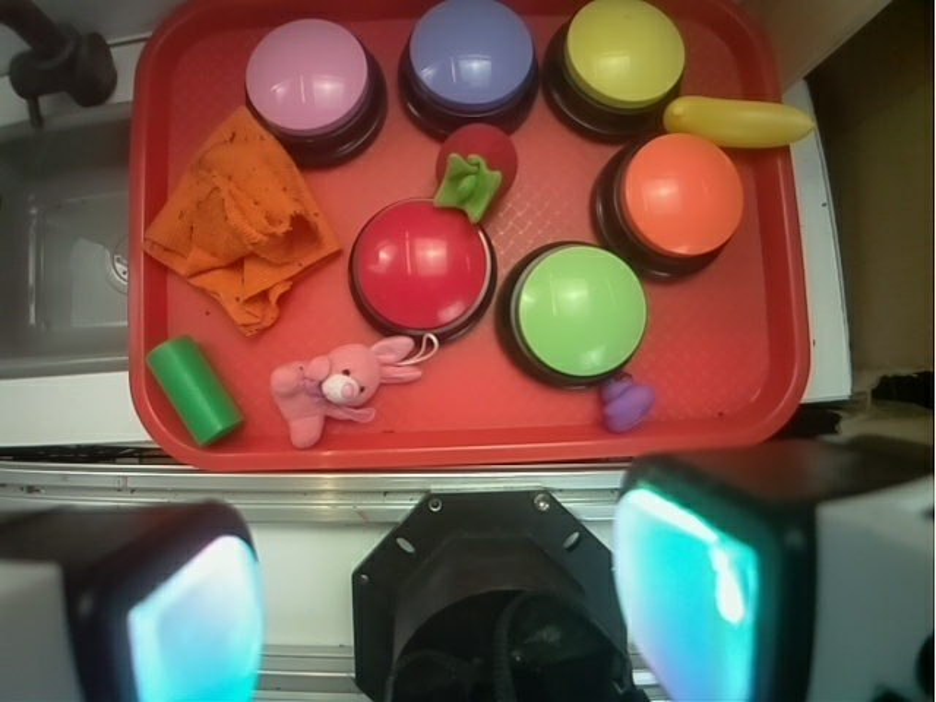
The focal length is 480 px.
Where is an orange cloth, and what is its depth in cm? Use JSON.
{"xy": [236, 220], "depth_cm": 23.9}
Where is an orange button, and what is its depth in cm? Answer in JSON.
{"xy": [680, 198], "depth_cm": 26.5}
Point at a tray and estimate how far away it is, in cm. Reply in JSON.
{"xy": [761, 293], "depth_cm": 29.7}
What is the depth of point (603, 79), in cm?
27.0
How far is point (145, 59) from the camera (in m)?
0.288
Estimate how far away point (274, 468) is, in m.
0.270
